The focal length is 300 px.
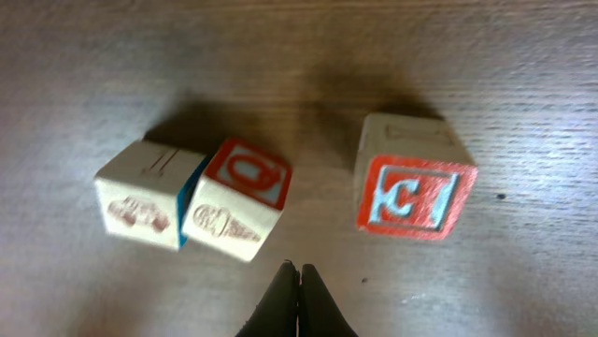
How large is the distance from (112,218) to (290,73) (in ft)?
0.282

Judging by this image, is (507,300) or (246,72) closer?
(246,72)

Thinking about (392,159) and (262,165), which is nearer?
(392,159)

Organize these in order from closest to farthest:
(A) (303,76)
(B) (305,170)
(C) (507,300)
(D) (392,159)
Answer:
(D) (392,159)
(A) (303,76)
(B) (305,170)
(C) (507,300)

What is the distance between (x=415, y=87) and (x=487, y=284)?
4.35 inches

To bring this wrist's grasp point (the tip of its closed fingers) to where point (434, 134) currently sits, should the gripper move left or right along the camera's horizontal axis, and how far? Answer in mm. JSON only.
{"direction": "right", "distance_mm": 45}

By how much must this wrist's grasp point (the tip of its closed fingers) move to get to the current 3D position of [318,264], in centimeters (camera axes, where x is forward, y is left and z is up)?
(6.3, -1.2, -1.6)

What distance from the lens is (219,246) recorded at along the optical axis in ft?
0.372

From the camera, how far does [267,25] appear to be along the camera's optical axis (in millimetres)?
99

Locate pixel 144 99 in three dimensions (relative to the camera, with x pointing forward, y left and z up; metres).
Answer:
(0.120, 0.061, 0.027)

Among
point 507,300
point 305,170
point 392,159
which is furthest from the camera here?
point 507,300

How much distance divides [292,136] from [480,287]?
123mm

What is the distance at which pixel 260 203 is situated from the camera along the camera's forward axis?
0.101m

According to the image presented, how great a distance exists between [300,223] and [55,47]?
0.398ft

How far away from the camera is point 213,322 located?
204 millimetres

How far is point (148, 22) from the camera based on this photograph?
10.4cm

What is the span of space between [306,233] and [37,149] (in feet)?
0.438

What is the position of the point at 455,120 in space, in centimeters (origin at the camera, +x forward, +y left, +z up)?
(10.7, -5.7, 1.7)

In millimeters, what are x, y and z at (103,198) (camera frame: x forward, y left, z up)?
(110, 70, -11)

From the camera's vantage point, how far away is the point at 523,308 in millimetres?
155

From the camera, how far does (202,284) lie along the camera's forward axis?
18.2 centimetres

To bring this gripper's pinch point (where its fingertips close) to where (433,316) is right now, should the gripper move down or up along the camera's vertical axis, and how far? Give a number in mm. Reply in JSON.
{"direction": "down", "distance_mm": 48}

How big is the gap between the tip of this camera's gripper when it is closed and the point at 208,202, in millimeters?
38

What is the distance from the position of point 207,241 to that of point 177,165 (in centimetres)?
3.1

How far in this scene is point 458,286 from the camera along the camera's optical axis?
0.152m

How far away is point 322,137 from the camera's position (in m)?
0.118
